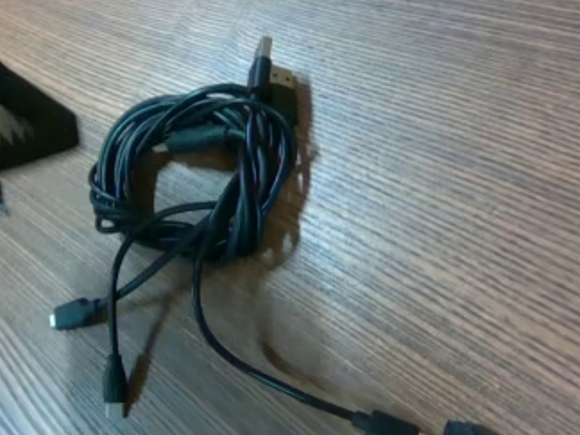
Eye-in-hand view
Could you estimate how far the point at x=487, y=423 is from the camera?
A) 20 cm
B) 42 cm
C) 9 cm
A) 20 cm
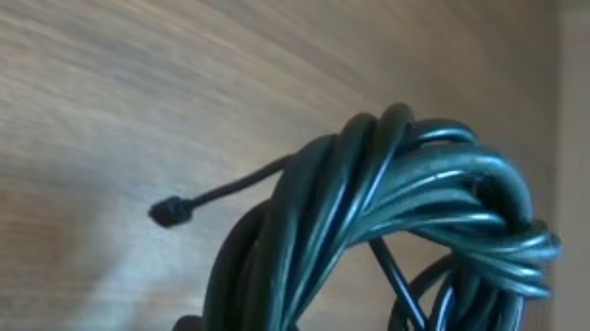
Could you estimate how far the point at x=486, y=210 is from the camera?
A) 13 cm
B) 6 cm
A) 13 cm
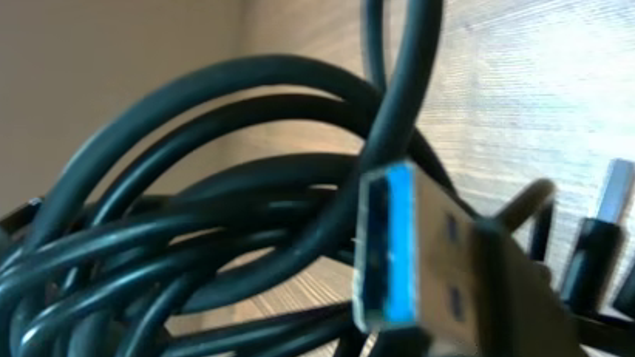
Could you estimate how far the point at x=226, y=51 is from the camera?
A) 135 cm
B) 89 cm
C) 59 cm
B) 89 cm
